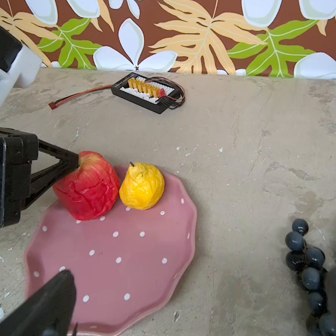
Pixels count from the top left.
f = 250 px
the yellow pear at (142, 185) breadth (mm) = 50
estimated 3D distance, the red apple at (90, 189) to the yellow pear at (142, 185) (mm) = 59
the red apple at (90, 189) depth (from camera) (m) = 0.29
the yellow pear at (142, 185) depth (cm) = 31
